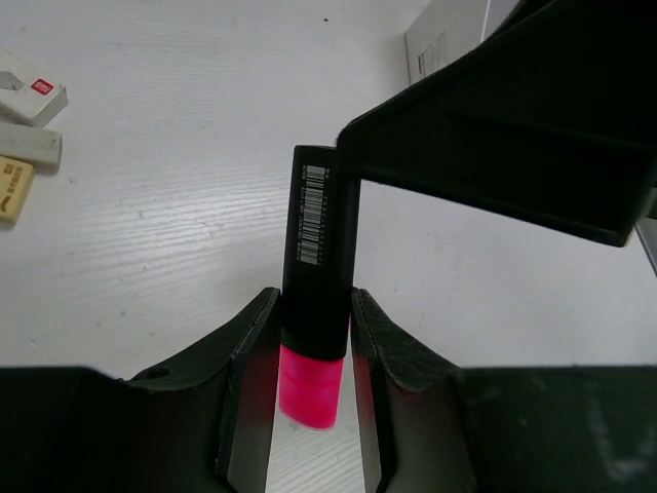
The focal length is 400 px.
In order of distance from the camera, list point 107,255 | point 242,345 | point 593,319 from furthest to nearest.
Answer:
point 593,319, point 107,255, point 242,345

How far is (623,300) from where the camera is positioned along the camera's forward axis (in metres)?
0.49

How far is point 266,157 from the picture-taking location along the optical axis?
0.30 metres

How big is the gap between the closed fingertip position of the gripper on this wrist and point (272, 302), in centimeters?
2.8

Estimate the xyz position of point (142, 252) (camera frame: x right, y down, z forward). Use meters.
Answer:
(-0.115, 0.000, 0.243)

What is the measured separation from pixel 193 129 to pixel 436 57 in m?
0.23

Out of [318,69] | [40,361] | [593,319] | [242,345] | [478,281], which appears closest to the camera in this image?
[242,345]

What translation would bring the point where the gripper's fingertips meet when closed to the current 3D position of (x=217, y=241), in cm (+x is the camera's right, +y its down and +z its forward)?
(-7.0, -2.3, 11.8)

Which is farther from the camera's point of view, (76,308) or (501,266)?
(501,266)

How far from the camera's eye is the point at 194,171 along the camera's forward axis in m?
0.27

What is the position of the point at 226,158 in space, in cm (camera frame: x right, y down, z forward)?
(-7.5, -6.7, 28.7)

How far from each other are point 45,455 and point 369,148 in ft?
0.35

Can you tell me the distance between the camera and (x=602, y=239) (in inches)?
4.10

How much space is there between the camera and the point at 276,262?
28.4 centimetres

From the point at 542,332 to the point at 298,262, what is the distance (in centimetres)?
35.8

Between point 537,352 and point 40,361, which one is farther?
point 537,352

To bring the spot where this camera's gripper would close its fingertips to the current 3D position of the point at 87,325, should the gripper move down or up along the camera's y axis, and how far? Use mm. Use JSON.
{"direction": "down", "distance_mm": 24}

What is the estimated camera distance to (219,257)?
26.5 cm

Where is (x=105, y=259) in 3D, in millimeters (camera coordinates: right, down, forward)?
(-132, 4, 233)

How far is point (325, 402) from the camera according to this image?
5.93 inches

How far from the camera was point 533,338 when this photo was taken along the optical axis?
39.3 centimetres

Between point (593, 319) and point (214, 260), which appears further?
point (593, 319)

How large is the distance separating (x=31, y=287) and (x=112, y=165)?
0.08 meters

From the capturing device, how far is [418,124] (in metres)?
0.12

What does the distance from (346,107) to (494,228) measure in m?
0.19

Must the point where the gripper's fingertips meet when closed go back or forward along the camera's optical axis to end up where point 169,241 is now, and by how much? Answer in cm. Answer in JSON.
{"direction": "forward", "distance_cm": 10.3}

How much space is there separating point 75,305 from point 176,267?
57mm
